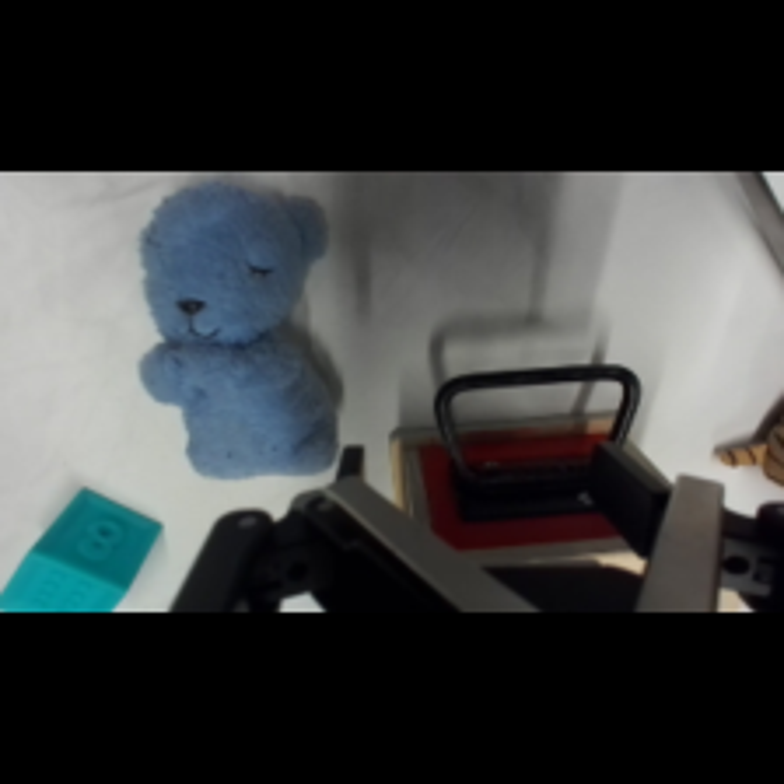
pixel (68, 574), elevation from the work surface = 0.050m
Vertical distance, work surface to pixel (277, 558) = 0.160m
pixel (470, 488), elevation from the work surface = 0.057m
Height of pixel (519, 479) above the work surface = 0.056m
